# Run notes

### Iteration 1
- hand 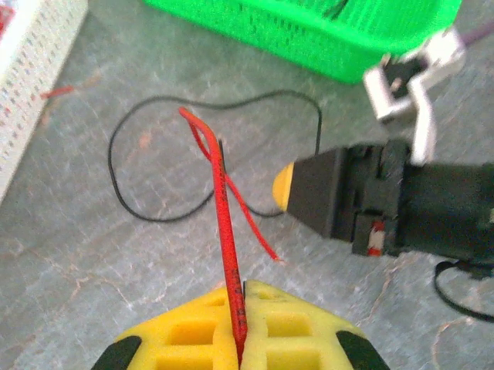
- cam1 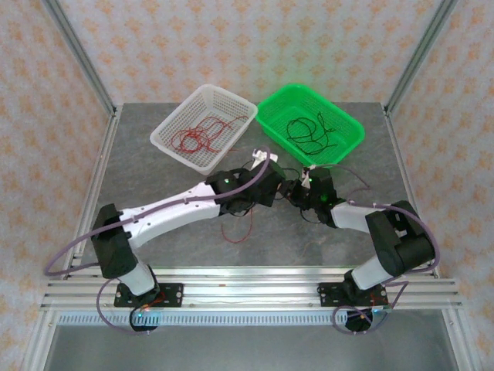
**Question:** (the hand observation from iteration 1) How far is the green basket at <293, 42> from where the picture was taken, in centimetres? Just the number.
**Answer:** 30.6


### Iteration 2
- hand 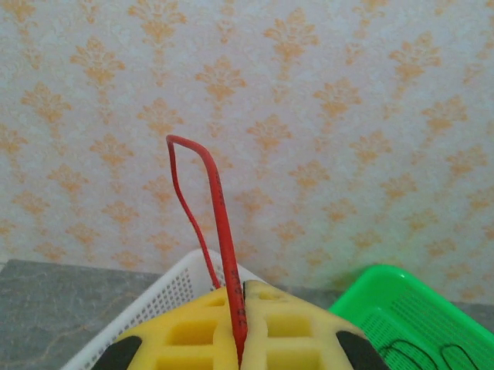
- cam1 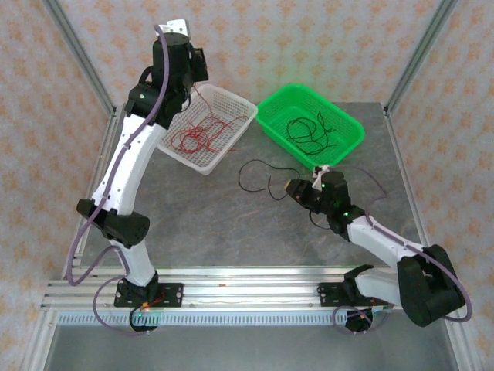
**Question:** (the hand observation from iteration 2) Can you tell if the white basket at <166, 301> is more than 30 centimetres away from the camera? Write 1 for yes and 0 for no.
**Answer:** 1

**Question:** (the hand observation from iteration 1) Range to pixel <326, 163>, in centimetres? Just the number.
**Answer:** 19.2

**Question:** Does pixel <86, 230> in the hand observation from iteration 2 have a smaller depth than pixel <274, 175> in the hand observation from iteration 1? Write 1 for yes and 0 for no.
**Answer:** 0

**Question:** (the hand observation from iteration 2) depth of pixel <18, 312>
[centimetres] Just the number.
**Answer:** 51.2

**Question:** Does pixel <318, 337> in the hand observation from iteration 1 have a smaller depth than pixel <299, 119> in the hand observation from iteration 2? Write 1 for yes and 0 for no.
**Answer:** 1

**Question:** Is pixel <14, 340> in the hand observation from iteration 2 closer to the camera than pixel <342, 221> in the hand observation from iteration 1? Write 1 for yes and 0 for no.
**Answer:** 0

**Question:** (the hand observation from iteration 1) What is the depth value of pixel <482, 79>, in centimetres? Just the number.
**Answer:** 35.5

